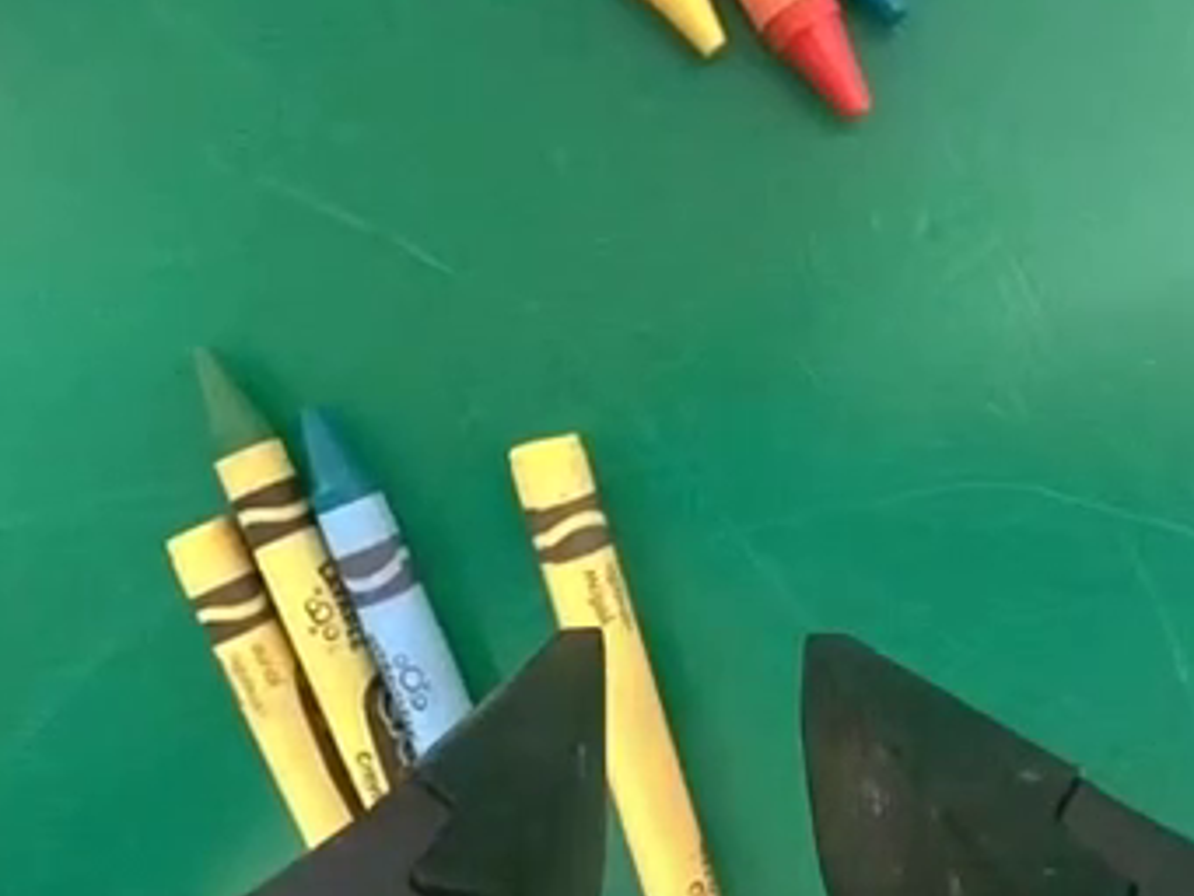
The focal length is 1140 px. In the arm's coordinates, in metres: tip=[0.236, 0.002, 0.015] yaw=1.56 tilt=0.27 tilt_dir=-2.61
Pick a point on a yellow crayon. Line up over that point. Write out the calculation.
Yellow crayon: pixel (551, 474)
Spot straight below the gripper: (721, 621)
Offset right in the picture ≈ -0.020 m
Offset up in the picture ≈ 0.017 m
Picture right, in the arm's axes = (cos(yaw), sin(yaw)) = (cos(1.56), sin(1.56)) = (0.011, 1.000)
Picture up, in the arm's axes = (-sin(yaw), cos(yaw)) = (-1.000, 0.011)
Move = offset right · picture right + offset up · picture up = -0.020 · (0.011, 1.000) + 0.017 · (-1.000, 0.011) = (-0.017, -0.020) m
Target = tip + move = (0.236, 0.002) + (-0.017, -0.020) = (0.219, -0.018) m
Distance to move = √((-0.017)² + (-0.020)²) = 0.026 m
Lined up before moving (within 0.02 m)? 0.026 ≥ 0.02, so no
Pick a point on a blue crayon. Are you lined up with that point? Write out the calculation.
Blue crayon: pixel (358, 523)
Spot straight below the gripper: (721, 621)
Offset right in the picture ≈ -0.043 m
Offset up in the picture ≈ 0.012 m
Picture right, in the arm's axes = (cos(yaw), sin(yaw)) = (cos(1.56), sin(1.56)) = (0.011, 1.000)
Picture up, in the arm's axes = (-sin(yaw), cos(yaw)) = (-1.000, 0.011)
Move = offset right · picture right + offset up · picture up = -0.043 · (0.011, 1.000) + 0.012 · (-1.000, 0.011) = (-0.012, -0.043) m
Target = tip + move = (0.236, 0.002) + (-0.012, -0.043) = (0.224, -0.041) m
Distance to move = √((-0.012)² + (-0.043)²) = 0.045 m
Lined up (within 0.02 m)? 0.045 ≥ 0.02, so no
